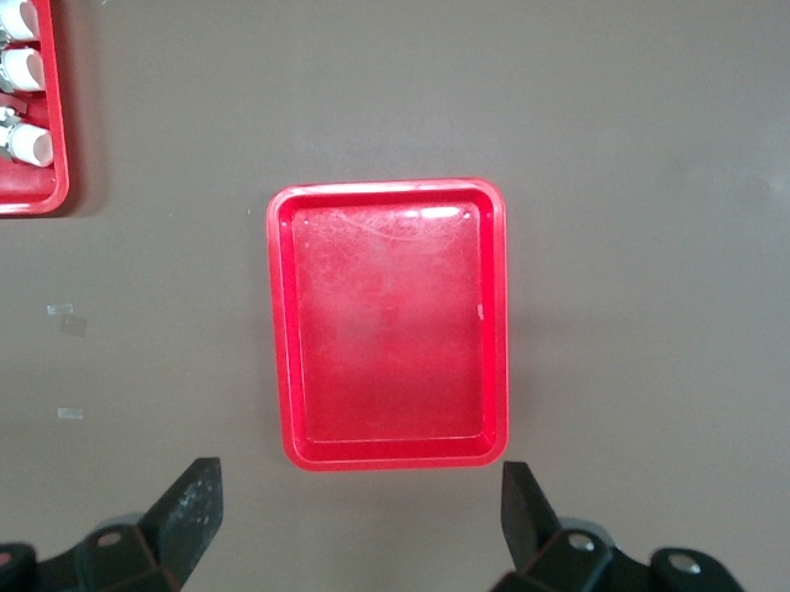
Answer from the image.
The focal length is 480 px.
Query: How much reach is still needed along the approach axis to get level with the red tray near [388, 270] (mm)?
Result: Approx. 408 mm.
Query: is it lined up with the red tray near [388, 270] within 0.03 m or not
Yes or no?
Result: No.
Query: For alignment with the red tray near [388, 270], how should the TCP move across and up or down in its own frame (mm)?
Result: 3 mm right / 45 mm up.
